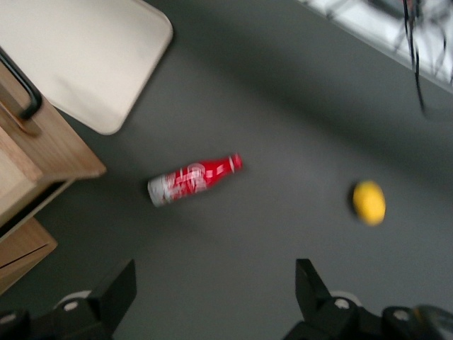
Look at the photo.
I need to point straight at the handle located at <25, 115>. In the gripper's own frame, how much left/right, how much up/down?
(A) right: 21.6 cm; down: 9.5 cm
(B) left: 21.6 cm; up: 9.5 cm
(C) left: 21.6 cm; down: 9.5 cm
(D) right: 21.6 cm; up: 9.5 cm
B
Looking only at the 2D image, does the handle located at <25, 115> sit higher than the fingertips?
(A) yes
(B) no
A
